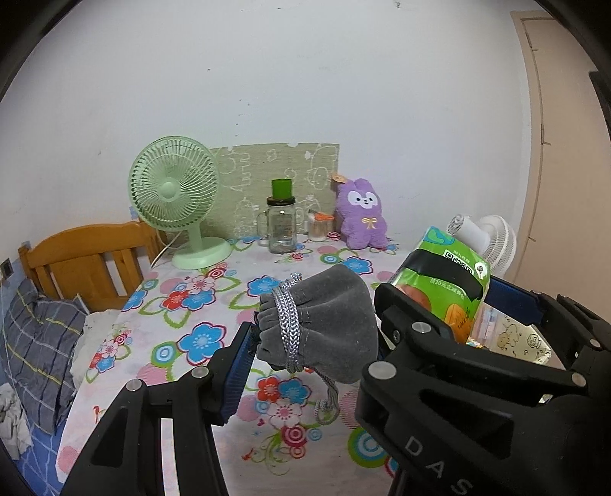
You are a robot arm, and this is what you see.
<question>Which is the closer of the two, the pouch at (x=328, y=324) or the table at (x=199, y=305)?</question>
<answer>The pouch, it seems.</answer>
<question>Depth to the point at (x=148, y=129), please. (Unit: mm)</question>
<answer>The camera is 492 mm from the point at (x=148, y=129).</answer>
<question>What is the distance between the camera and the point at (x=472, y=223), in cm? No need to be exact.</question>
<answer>I'd estimate 66 cm.</answer>
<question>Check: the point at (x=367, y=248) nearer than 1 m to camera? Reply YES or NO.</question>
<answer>YES</answer>
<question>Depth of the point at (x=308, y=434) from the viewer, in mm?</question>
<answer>That's 213 mm.</answer>
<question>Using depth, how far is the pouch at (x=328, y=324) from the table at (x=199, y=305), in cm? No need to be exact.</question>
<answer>Estimated: 39 cm.</answer>
